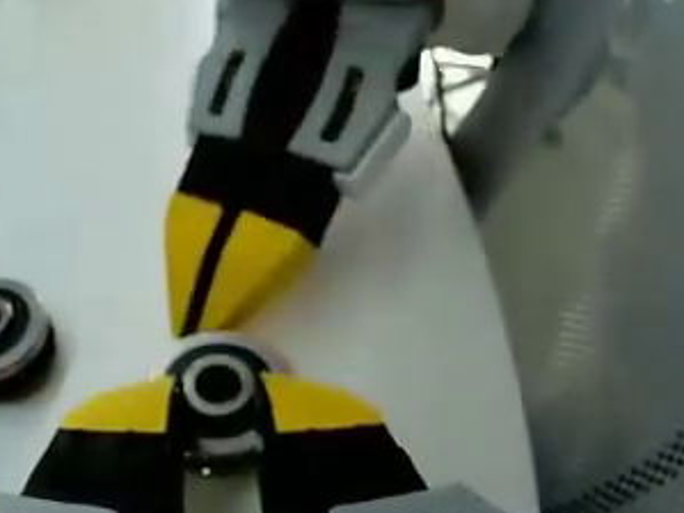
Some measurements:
Who's closer to the camera, the spot at pixel (396, 234) or the spot at pixel (264, 413)? spot at pixel (264, 413)
Who's closer to the camera, the spot at pixel (207, 390) or the spot at pixel (321, 429)? spot at pixel (321, 429)
Who's closer to the camera, the spot at pixel (67, 37) or the spot at pixel (108, 367)? spot at pixel (108, 367)
how far is it the spot at pixel (67, 37) to the spot at pixel (312, 404)
In inches, please. A rough figure will do. 15
